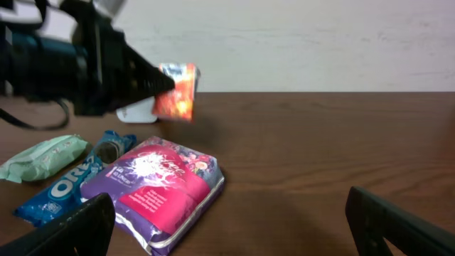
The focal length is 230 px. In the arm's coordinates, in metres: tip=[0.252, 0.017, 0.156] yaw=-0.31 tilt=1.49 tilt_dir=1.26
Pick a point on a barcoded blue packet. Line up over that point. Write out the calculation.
Barcoded blue packet: at (57, 199)
Going straight down, the gripper lands: below the picture
Error right in the picture ~ -0.208 m
Error up in the picture ~ 0.131 m
Picture right, in the arm's axes = (cos(yaw), sin(yaw)) = (cos(-0.31), sin(-0.31)) = (0.952, -0.305)
Picture up, in the arm's axes = (-sin(yaw), cos(yaw)) = (0.305, 0.952)
Move = error right * picture right + error up * picture up = -0.208 * (0.952, -0.305) + 0.131 * (0.305, 0.952) = (-0.158, 0.188) m
Target = tip + move = (0.252, 0.017) + (-0.158, 0.188) = (0.094, 0.205) m
Length of the move = sqrt((-0.158)**2 + 0.188**2) = 0.246 m
Lined up before moving (within 0.02 m)? 0.246 >= 0.02, so no
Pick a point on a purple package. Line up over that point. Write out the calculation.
Purple package: at (161, 182)
Going straight down, the gripper lands: below the picture
Error right in the picture ~ -0.075 m
Error up in the picture ~ 0.126 m
Picture right, in the arm's axes = (cos(yaw), sin(yaw)) = (cos(-0.31), sin(-0.31)) = (0.952, -0.305)
Picture up, in the arm's axes = (-sin(yaw), cos(yaw)) = (0.305, 0.952)
Move = error right * picture right + error up * picture up = -0.075 * (0.952, -0.305) + 0.126 * (0.305, 0.952) = (-0.033, 0.143) m
Target = tip + move = (0.252, 0.017) + (-0.033, 0.143) = (0.219, 0.160) m
Length of the move = sqrt((-0.033)**2 + 0.143**2) = 0.147 m
Lined up before moving (within 0.02 m)? 0.147 >= 0.02, so no
